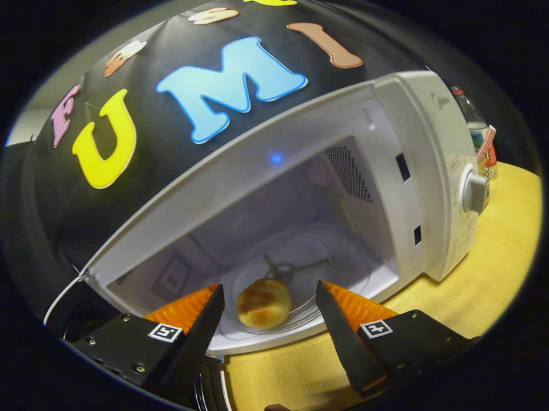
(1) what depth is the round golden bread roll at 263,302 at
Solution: The camera is 16.4 centimetres from the round golden bread roll at 263,302.
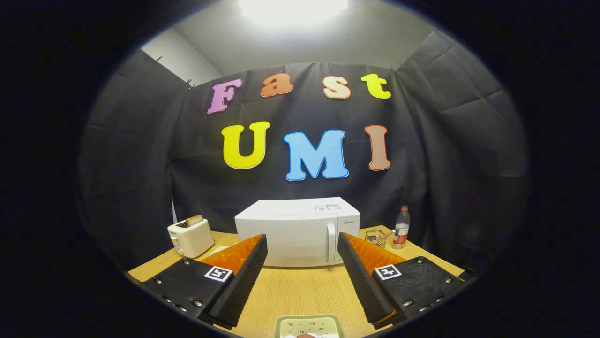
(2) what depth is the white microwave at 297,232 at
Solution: The camera is 44.0 centimetres from the white microwave at 297,232.
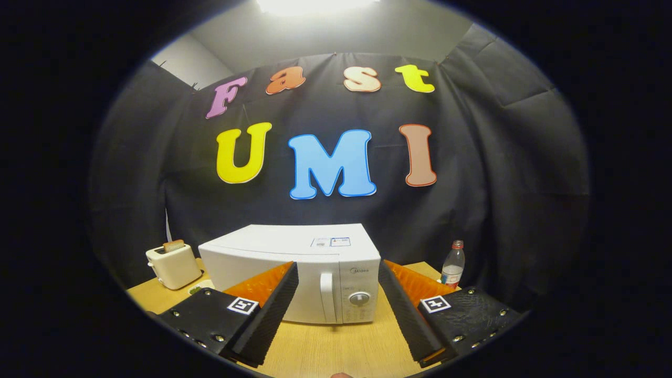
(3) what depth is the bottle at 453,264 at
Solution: The camera is 32.7 centimetres from the bottle at 453,264.
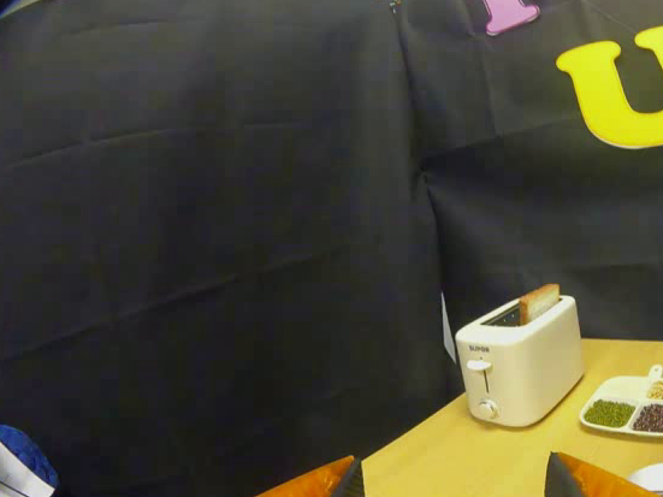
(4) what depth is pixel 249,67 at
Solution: The camera is 83.1 centimetres from pixel 249,67.
